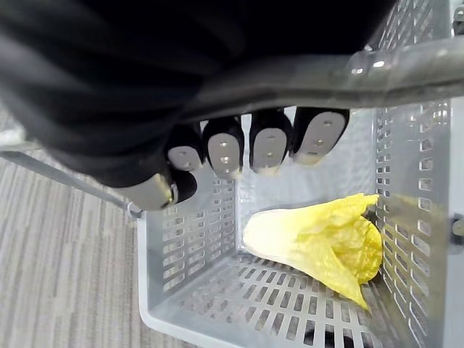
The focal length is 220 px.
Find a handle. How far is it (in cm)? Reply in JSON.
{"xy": [406, 62], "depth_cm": 5.0}
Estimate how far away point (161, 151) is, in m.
0.076
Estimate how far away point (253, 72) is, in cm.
5.7
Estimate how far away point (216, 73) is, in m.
0.057
